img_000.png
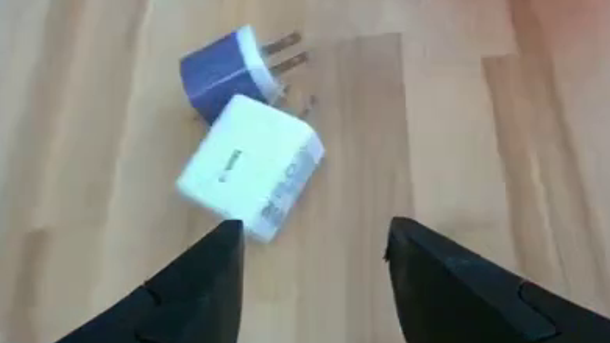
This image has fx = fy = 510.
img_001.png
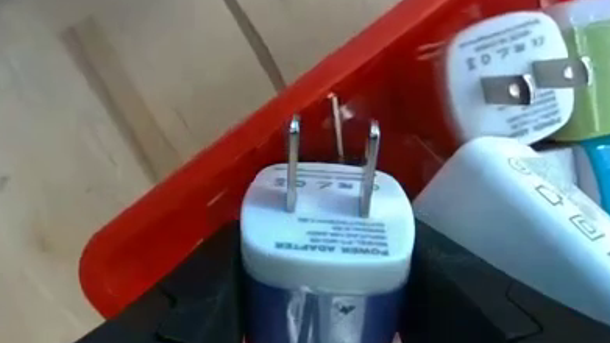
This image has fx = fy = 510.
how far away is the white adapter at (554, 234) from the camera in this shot 9 cm
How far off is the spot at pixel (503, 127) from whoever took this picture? 11 cm
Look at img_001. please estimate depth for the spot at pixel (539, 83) 11 cm
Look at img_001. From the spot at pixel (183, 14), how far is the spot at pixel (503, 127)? 9 cm
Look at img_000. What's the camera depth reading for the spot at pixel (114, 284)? 22 cm
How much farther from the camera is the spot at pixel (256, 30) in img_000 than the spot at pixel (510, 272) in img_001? 15 cm
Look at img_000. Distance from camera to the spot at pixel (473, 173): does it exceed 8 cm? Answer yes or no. yes
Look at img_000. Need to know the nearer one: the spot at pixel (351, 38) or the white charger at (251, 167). the white charger at (251, 167)
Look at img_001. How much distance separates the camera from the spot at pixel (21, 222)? 13 cm
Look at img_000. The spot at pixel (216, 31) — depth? 26 cm
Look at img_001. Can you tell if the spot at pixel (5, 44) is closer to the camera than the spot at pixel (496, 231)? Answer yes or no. no
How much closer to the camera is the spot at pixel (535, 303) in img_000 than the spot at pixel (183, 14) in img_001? 7 cm
